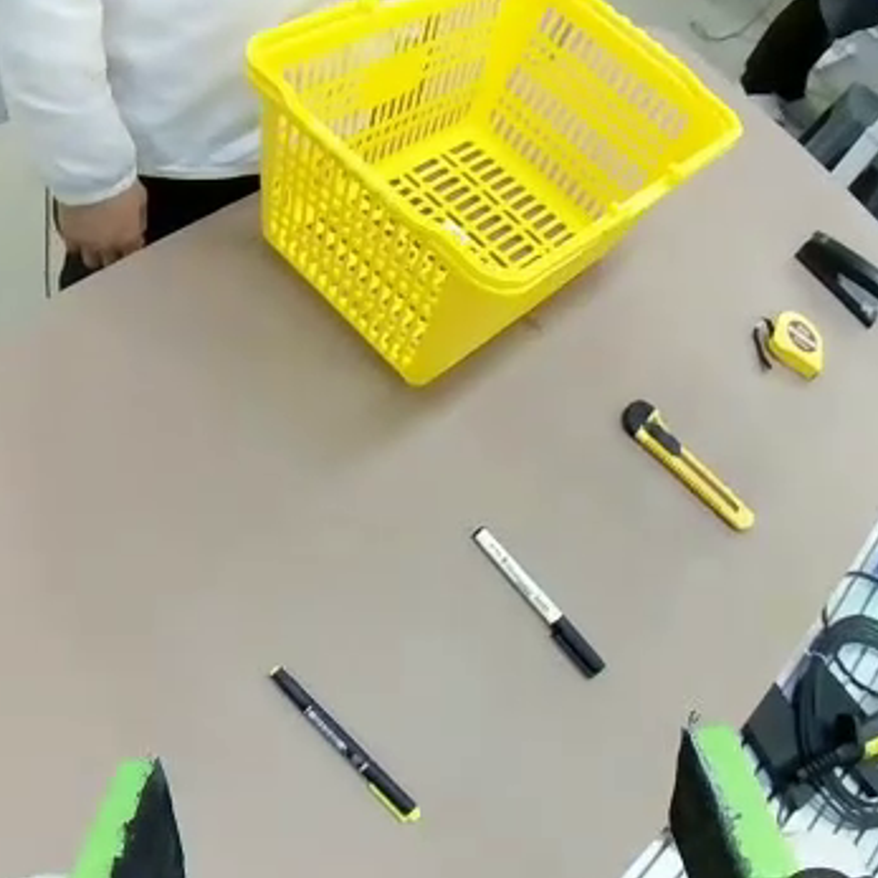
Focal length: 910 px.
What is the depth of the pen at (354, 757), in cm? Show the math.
Physical size ≈ 13.4 cm
Edges: (272, 670), (414, 819)
Size in pixels = √((414 − 272)² + (819 − 670)²) = 206 px
Distance = focal length × physical size ÷ size in pixels = 910 × 13.4 ÷ 206 = 59.2 cm
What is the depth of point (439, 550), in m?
0.661
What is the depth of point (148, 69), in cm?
69.8
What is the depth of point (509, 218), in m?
0.817
